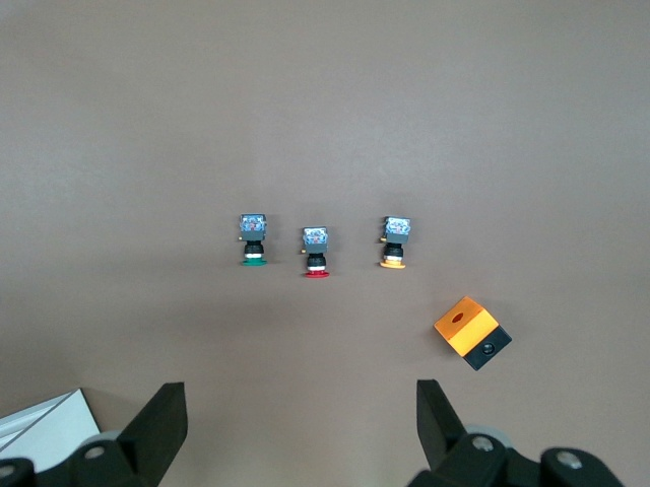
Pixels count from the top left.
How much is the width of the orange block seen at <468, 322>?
Roughly 2.7 inches.
